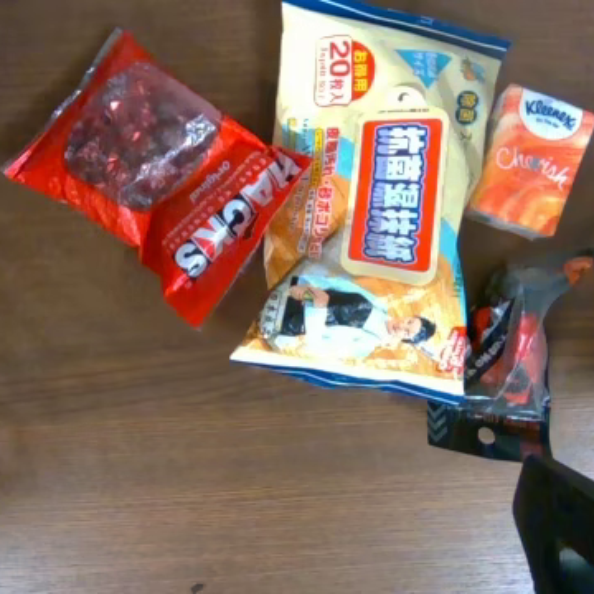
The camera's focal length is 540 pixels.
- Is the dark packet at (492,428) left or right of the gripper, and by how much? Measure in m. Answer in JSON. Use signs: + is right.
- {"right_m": 0.141}
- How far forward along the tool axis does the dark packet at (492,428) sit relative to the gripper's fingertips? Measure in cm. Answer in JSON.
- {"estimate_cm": 18.1}
